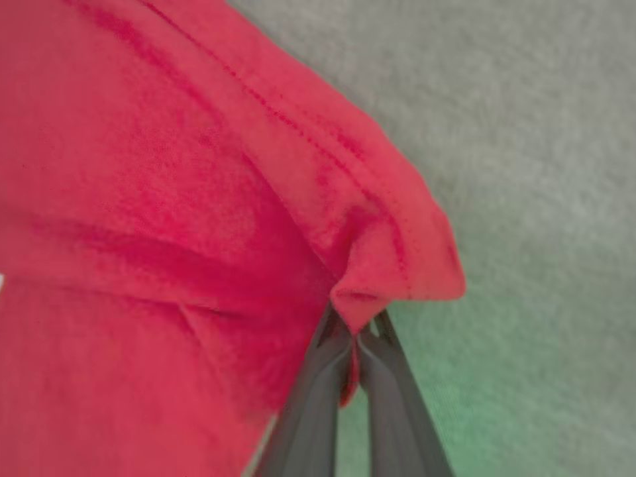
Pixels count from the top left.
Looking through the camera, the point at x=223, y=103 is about 12.3 cm away.
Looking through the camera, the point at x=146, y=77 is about 12.8 cm away.
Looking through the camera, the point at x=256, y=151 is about 12.0 cm away.
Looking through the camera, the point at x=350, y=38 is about 13.3 cm away.
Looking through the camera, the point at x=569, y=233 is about 12.6 cm away.
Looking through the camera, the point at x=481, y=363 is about 12.5 cm away.
